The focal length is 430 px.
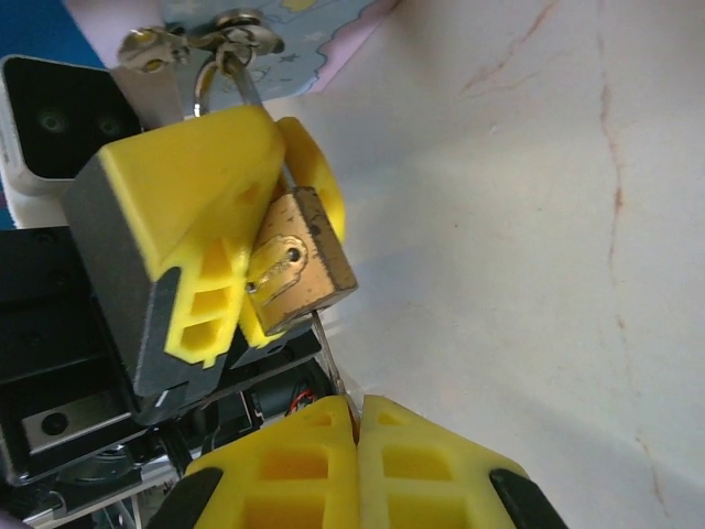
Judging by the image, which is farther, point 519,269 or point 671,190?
point 519,269

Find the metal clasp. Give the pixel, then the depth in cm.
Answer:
(226,28), 9.8 cm

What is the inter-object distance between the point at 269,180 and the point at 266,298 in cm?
2.8

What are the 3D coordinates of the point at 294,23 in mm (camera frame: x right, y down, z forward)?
(-14, -61, 110)

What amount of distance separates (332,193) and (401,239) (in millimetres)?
58

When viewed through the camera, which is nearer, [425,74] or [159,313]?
[159,313]

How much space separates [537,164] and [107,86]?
6.07 inches

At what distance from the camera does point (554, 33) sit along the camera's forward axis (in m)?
0.073

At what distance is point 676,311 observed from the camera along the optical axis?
0.067 m

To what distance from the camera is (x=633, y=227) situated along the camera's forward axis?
0.070 meters

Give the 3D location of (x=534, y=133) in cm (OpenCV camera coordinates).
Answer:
(3.6, -2.5, 8.4)

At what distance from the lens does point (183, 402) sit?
0.117 m

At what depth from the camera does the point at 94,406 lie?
0.395ft

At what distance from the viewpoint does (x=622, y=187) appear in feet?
0.229

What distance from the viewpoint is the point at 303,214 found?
91mm

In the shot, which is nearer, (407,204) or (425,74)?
(425,74)

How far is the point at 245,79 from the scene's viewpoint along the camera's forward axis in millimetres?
104

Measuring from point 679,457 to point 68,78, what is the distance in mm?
200
